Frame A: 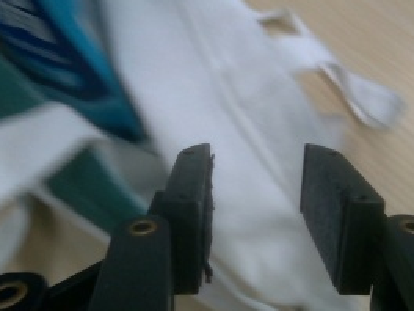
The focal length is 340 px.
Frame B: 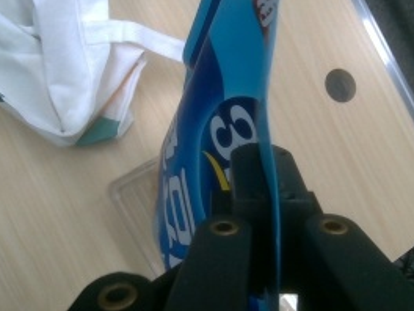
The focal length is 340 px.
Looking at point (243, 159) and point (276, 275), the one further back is point (243, 159).
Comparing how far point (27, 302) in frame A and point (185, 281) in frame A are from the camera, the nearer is point (27, 302) in frame A.
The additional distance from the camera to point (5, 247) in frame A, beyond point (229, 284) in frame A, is 39 mm.
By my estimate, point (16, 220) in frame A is 240 mm from the camera.
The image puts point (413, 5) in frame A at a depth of 361 mm.
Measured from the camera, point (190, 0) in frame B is 434 mm away.
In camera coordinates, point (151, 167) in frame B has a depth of 409 mm.
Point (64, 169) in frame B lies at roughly 390 mm from the camera.
